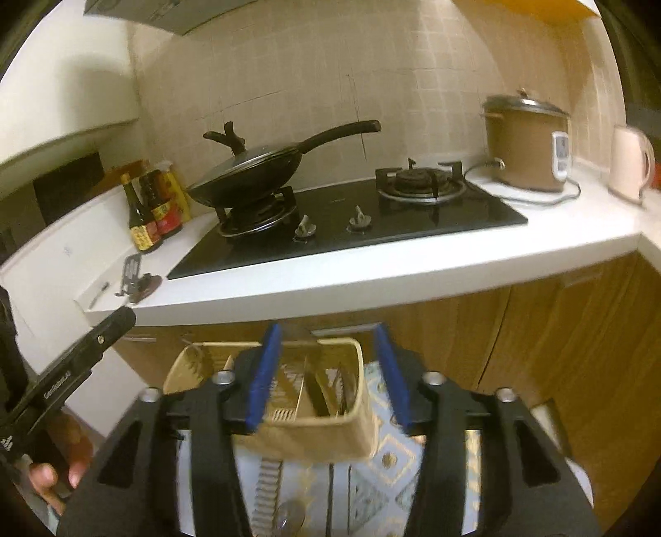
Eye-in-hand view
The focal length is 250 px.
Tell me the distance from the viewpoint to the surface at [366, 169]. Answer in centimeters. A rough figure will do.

~80 cm

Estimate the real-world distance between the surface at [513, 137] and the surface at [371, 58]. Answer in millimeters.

~489 mm

